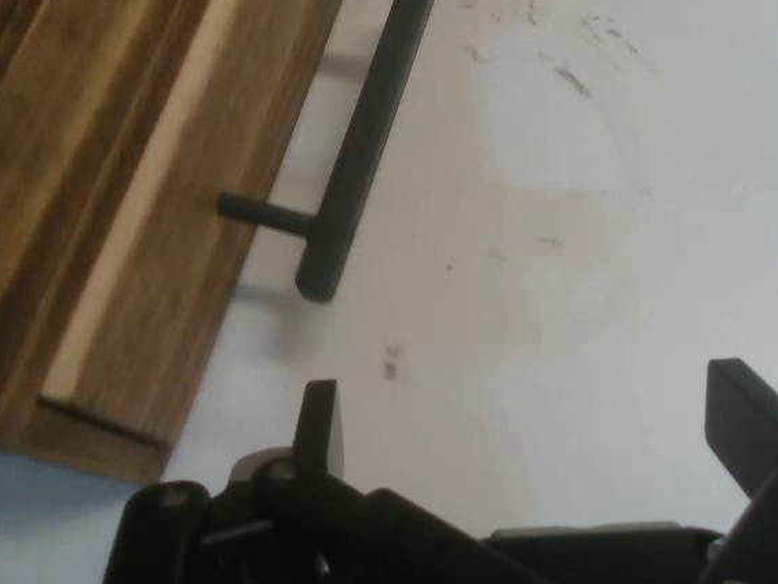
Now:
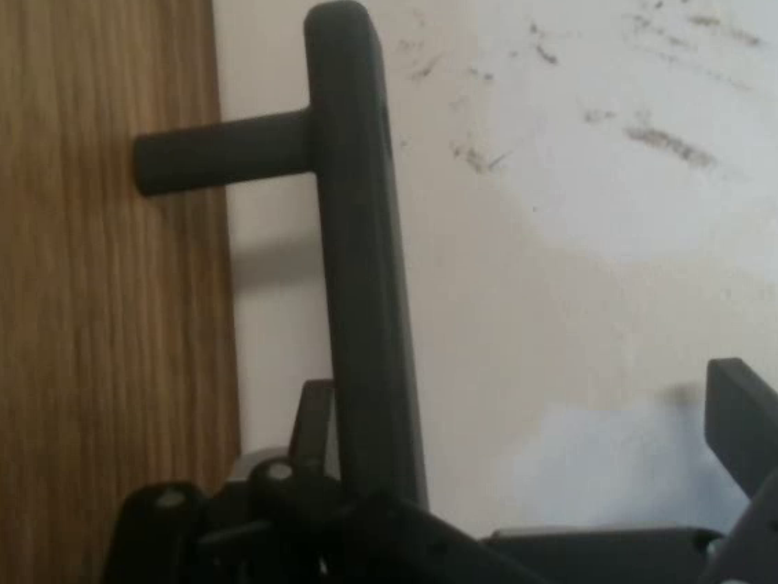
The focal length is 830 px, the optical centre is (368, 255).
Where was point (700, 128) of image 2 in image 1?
[590, 80]
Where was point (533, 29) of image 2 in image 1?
[531, 6]
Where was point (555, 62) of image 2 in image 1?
[536, 26]
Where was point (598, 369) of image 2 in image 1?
[491, 170]
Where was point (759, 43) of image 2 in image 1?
[636, 52]
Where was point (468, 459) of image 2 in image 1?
[408, 189]
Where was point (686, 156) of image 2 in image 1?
[578, 90]
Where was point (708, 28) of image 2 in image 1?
[614, 37]
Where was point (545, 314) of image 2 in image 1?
[477, 137]
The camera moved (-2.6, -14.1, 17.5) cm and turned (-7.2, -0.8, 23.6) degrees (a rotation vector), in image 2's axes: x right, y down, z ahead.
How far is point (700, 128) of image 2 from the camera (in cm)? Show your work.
Match in image 1: (590, 80)
Lens distortion: small
Corrected for the turn = (590, 80) rotated by (7.2, 0.8, -23.6) degrees = (497, -112)
Disparity in y = -112 - 128 = -240 px
Pixels from centre = -112 - 255 = -367 px
Depth = (focal length * move down - pixels from centre * move ahead) / disparity = (830 * (-14.1) - (-367) * 17.5) / (-240) = (-11703 - (-6422.5)) / (-240) = -5280.5 / (-240) = 22.0 cm
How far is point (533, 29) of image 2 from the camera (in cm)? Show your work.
Match in image 1: (531, 6)
Lens distortion: small
Corrected for the turn = (531, 6) rotated by (7.2, 0.8, -23.6) degrees = (410, -161)
Disparity in y = -161 - 29 = -190 px
Pixels from centre = -161 - 255 = -416 px
Depth = (focal length * move down - pixels from centre * move ahead) / disparity = (830 * (-14.1) - (-416) * 17.5) / (-190) = (-11703 - (-7280)) / (-190) = -4423 / (-190) = 23.3 cm
